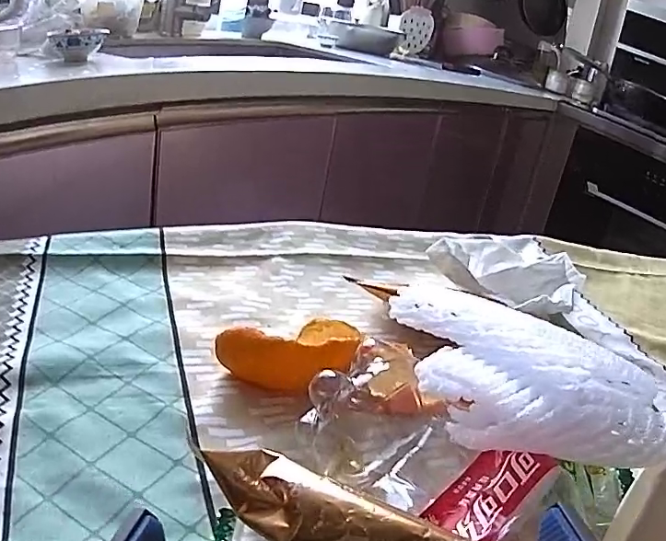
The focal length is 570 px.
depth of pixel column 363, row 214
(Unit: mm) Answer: 1098 millimeters from the camera.
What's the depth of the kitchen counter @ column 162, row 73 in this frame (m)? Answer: Roughly 0.64 meters.
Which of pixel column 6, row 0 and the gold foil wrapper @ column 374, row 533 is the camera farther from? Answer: Pixel column 6, row 0 is the farther one.
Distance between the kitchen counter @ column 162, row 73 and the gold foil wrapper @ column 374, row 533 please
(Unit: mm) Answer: Looks like 640 millimeters.
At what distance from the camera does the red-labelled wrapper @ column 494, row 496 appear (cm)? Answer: It's about 18 centimeters away.
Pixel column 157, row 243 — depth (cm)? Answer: 39 centimeters, roughly.
